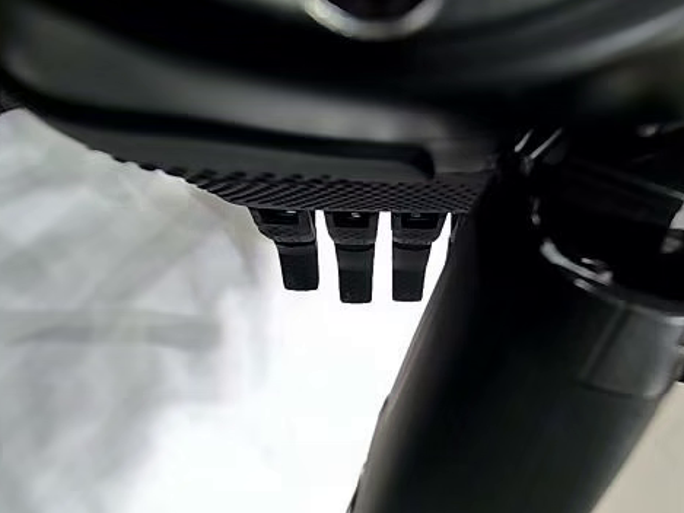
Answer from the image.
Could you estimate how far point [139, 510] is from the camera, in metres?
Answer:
~0.190 metres.
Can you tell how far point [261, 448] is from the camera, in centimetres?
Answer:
~25.0 centimetres.
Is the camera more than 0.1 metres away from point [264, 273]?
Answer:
Yes.
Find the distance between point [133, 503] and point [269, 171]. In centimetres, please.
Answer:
~18.2 centimetres.
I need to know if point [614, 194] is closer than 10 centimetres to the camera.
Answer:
Yes.
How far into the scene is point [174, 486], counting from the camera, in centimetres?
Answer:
~20.2 centimetres.
